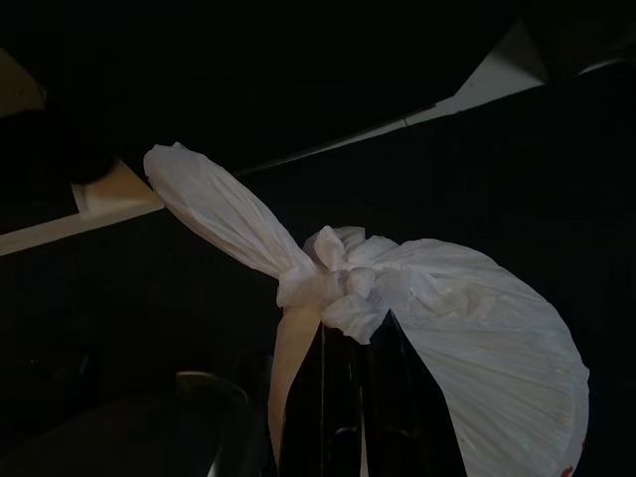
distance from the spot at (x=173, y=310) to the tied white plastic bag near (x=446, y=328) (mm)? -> 526 mm
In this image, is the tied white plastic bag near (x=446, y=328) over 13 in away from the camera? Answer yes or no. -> no
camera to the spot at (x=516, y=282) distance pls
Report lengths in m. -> 0.143 m
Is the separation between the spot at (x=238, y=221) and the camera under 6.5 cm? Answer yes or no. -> no
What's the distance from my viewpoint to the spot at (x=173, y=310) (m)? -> 0.587 m
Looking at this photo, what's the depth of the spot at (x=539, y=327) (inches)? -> 5.4 in
